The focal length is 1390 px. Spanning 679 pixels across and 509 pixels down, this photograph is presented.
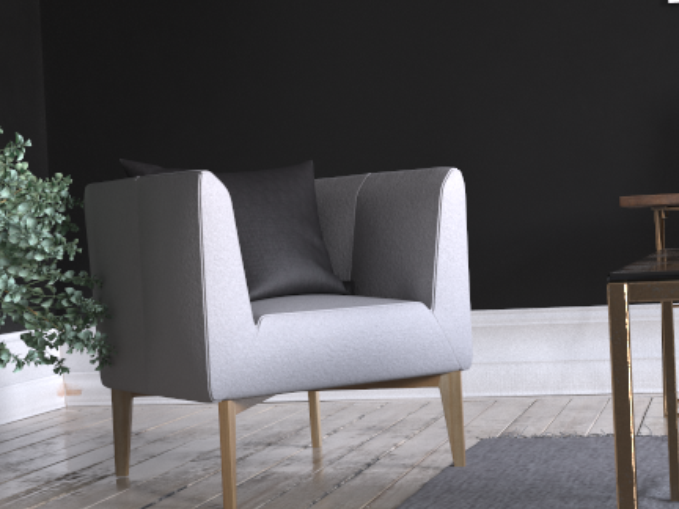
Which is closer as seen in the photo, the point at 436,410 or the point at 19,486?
the point at 19,486

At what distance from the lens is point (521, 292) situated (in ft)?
17.1

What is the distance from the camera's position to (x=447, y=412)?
3.67 m

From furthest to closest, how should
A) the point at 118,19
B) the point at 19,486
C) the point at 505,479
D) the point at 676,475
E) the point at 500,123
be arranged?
the point at 118,19 > the point at 500,123 > the point at 19,486 > the point at 505,479 > the point at 676,475

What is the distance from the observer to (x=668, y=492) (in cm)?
314

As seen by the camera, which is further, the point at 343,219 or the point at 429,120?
the point at 429,120

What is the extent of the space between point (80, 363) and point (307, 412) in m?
1.12

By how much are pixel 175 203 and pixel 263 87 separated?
2.21 meters

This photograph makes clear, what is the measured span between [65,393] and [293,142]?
138cm

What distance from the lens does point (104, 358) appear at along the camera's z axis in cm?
371

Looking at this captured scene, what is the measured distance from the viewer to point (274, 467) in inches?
153

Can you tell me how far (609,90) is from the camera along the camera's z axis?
5118mm

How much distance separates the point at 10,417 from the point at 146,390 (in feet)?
6.11

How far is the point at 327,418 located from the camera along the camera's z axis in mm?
4849

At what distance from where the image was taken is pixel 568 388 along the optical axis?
5144 mm

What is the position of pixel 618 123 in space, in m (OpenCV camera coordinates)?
(1.03, -0.49, 5.11)

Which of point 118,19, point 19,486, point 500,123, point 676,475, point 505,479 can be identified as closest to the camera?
point 676,475

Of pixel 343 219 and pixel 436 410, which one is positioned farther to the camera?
pixel 436 410

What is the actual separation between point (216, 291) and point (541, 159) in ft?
7.35

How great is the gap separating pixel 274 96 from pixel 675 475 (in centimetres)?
285

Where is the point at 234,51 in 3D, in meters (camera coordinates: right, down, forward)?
(-0.41, -0.80, 5.50)

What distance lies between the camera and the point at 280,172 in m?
3.89

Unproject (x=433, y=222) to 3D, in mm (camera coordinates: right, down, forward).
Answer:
(246, -84, 3645)
